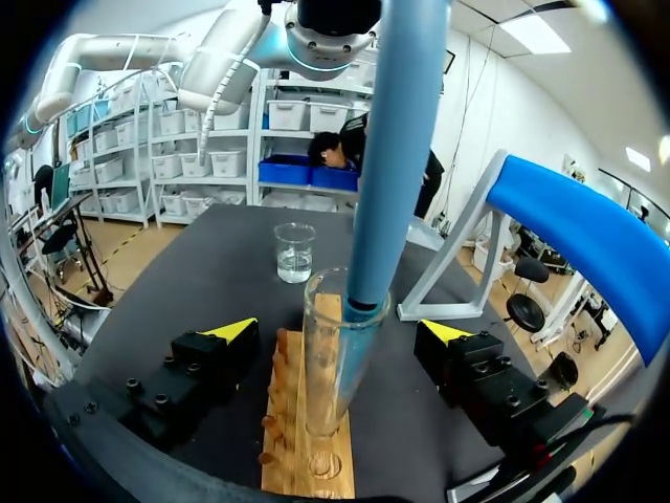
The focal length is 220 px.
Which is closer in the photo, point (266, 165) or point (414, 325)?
point (414, 325)

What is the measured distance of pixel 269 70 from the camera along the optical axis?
1252 mm

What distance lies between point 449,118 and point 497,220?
234.5 centimetres

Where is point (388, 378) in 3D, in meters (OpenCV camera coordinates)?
(0.059, 0.161, 0.226)

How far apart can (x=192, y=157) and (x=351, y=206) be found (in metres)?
1.571

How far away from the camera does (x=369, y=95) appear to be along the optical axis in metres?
1.574

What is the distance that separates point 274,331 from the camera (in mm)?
269

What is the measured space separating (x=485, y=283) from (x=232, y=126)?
190.9cm

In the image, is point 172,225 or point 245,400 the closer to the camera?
point 245,400

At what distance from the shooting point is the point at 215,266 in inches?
14.19

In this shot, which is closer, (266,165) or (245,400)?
(245,400)

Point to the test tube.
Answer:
[333, 367]

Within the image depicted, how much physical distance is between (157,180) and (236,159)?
3.076 feet

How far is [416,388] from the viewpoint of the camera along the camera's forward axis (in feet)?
0.701

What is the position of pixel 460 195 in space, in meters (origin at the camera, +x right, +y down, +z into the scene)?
(1.463, -0.604, 2.357)

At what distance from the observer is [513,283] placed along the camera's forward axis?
1.824 metres

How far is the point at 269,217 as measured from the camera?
0.571 m

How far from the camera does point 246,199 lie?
1878 mm
